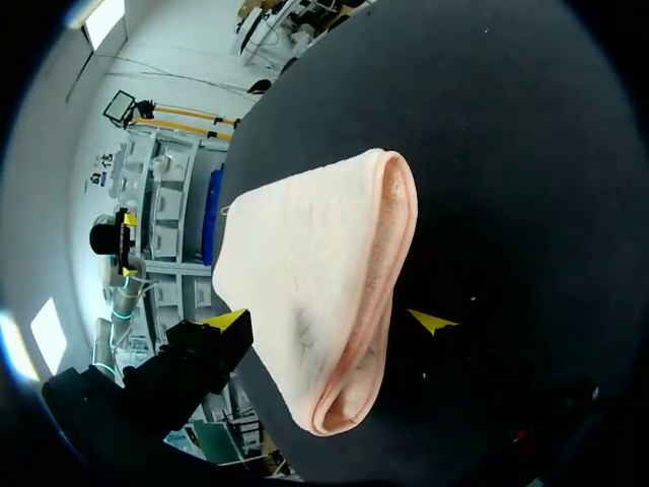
Prompt: which one closer to camera, the spot at (166, 260) or the spot at (411, 185)?
Response: spot at (411, 185)

Prompt: For the spot at (182, 353) and the spot at (207, 78), which is farther from the camera?
Response: spot at (207, 78)

Prompt: Depth order question: does the spot at (171, 150) come after the spot at (248, 75) going away from the camera? Write 1 for yes and 0 for no.
Response: 0

Prompt: I'd like to know the distance between the spot at (171, 150) and the spot at (166, 260). Report lengths in m.
Response: 1.1

Prompt: Is the camera more than 0.04m away from the spot at (483, 191)? Write 1 for yes and 0 for no.
Response: 1

